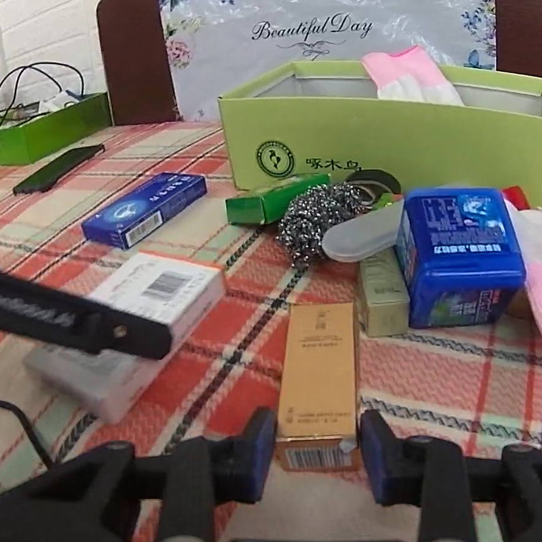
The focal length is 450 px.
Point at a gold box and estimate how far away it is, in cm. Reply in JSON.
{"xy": [317, 377], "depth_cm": 18.1}
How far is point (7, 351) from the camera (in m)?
0.241
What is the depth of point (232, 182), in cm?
42.0
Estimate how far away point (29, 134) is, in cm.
58.8
